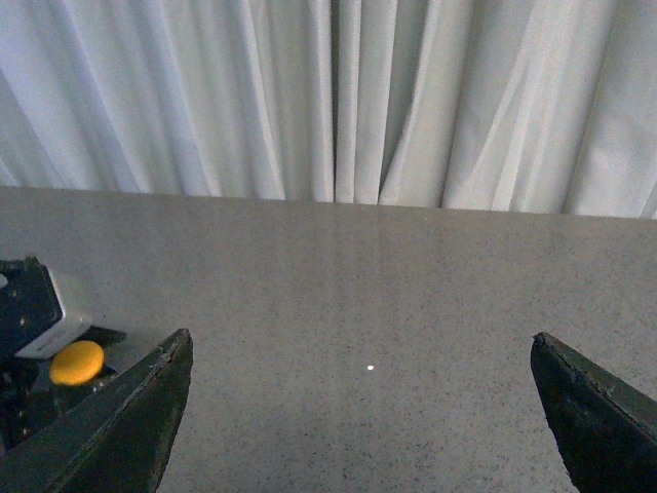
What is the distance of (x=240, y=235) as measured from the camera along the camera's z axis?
61.7cm

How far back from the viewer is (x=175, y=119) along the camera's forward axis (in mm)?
673

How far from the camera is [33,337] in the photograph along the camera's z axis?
24.3 centimetres

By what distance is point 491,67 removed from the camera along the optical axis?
516mm

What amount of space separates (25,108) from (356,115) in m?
0.570

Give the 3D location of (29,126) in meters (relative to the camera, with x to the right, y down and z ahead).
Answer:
(-0.529, -0.220, 0.715)

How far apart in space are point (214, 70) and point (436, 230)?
0.423 m

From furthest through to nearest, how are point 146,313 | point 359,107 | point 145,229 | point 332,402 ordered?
point 145,229 → point 359,107 → point 146,313 → point 332,402

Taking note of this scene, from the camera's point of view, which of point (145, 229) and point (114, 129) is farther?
point (114, 129)

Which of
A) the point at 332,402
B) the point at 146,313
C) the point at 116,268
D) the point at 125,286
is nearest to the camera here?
the point at 332,402

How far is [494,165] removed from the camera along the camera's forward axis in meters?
0.596

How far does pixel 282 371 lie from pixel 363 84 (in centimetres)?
40.0

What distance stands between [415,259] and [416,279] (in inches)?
1.89

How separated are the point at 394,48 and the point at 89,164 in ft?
1.984

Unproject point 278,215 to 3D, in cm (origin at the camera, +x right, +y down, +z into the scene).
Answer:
(-8.2, -5.9, 67.1)

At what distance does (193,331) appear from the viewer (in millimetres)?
440

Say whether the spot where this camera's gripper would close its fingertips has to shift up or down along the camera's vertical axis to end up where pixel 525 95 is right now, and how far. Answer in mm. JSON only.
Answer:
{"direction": "up", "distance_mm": 225}

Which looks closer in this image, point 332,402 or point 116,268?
point 332,402

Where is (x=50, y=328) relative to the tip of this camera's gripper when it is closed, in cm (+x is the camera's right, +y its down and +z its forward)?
(-17.6, 2.4, 14.5)

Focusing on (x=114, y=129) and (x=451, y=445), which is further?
(x=114, y=129)

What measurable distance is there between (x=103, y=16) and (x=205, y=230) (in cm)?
35.6

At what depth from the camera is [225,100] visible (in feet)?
2.153

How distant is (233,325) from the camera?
44.6 centimetres

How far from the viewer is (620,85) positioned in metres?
0.513

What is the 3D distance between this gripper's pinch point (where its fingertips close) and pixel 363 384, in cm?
29.1

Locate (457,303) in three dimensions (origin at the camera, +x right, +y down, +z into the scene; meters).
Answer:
(0.147, 0.059, 0.466)

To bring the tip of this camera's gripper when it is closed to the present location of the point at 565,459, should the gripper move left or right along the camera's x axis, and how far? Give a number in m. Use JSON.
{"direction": "right", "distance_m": 0.043}
